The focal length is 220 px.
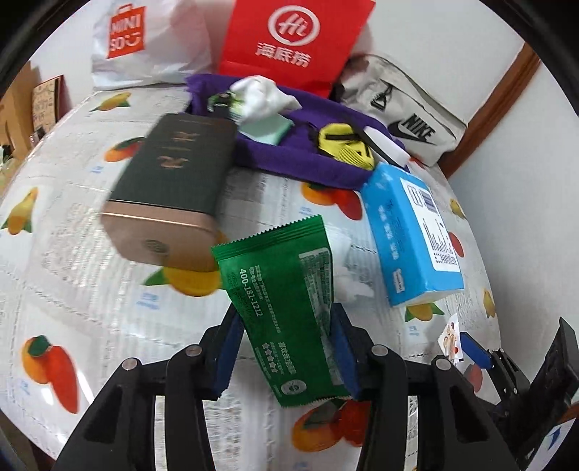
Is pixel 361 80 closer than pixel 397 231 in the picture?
No

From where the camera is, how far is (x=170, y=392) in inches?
2.03

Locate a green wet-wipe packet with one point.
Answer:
[286, 308]

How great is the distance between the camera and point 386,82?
315 mm

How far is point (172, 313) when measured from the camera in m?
0.14

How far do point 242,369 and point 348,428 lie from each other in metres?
0.10

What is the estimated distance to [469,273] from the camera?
0.999ft

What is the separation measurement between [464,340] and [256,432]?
22.8 centimetres

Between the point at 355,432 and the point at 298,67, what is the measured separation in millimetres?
518

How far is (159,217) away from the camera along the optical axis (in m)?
0.11

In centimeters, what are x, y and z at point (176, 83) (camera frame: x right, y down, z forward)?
(-20.0, -30.6, 28.0)

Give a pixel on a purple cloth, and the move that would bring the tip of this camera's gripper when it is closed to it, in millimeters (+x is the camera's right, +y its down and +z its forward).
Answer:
[300,159], offset (16, -131, 89)

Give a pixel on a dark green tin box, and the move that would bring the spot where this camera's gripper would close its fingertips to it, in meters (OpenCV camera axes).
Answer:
(170, 188), offset (-0.069, -0.073, -0.013)

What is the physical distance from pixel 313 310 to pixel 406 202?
0.17 meters

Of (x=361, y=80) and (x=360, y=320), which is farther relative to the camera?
(x=361, y=80)

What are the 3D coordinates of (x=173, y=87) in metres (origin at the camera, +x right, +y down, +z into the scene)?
(-0.201, -0.295, 0.280)

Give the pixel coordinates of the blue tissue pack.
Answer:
(413, 232)

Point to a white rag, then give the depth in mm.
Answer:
[262,94], 201 mm

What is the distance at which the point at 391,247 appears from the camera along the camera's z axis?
8.43 inches

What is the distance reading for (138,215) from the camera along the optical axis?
0.344ft

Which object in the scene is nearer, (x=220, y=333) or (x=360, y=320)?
(x=220, y=333)

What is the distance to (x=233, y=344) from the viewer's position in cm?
9.1
